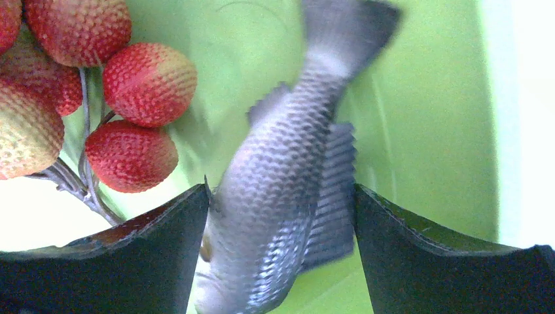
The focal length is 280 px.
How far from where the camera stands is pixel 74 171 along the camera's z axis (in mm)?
161

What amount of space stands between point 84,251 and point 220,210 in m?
0.068

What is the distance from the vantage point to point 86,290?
0.057 meters

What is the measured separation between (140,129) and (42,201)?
104 mm

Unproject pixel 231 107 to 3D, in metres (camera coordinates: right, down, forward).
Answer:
(-0.026, -0.028, 0.153)

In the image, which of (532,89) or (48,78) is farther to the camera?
(532,89)

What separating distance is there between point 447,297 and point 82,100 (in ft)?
0.557

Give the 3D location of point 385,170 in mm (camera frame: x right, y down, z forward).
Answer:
(59, 7, 156)

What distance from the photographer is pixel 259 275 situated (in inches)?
5.18

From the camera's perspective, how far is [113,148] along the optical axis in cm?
12.5

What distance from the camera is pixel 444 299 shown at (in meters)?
0.066

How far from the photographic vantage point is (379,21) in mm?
123

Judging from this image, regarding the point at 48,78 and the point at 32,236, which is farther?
the point at 32,236

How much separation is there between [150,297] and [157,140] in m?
0.073

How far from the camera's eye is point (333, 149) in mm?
129

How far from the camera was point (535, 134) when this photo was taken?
0.161 m

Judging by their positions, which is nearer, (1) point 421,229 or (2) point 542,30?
(1) point 421,229
